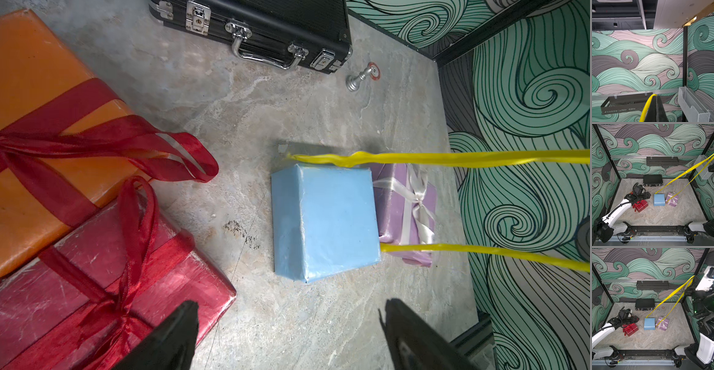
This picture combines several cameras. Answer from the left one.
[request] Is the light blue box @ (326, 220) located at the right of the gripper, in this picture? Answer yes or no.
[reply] yes
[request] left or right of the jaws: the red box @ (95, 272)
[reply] left
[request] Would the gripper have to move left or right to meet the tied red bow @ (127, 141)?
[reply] left
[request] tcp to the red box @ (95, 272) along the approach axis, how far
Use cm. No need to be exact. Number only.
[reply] 5
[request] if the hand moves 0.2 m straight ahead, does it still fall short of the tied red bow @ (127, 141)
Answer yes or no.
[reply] no
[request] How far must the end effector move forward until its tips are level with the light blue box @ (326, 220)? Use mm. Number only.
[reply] 151
